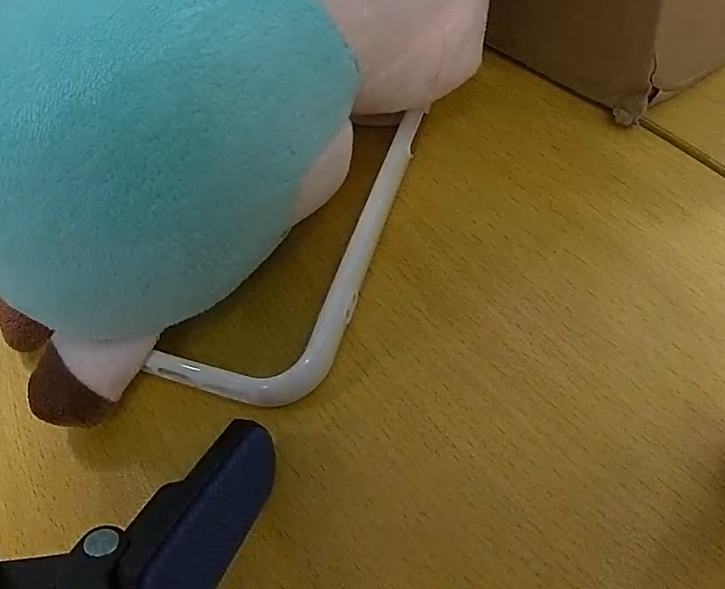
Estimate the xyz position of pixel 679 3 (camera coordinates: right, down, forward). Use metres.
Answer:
(0.088, -0.087, 0.123)

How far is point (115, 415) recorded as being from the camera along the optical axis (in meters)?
0.144

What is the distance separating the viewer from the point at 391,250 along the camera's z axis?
154mm

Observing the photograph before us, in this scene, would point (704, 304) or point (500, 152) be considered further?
point (500, 152)

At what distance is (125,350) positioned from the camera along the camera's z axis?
0.128m

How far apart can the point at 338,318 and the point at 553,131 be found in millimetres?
95

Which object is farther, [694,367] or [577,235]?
[577,235]

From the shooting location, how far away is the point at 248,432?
11.1 cm

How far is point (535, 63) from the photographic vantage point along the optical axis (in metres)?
0.183

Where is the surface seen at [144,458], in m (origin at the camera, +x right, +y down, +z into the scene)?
(-0.060, 0.043, 0.134)

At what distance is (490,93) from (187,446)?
15.4 centimetres

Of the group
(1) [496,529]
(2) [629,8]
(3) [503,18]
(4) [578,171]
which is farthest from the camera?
(3) [503,18]

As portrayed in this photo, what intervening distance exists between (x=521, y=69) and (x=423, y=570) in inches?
6.90

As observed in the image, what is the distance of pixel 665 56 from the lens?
139 mm

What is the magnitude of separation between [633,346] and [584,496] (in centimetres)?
4.0

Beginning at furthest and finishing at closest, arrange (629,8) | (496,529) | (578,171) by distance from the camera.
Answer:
(578,171), (629,8), (496,529)

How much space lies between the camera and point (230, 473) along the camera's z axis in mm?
100

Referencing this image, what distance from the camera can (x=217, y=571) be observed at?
0.090 m

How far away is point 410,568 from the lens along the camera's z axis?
0.106 metres

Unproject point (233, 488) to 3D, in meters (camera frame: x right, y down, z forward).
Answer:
(-0.027, 0.037, 0.100)

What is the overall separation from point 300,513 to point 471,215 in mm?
94

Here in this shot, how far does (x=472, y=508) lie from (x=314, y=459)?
38mm
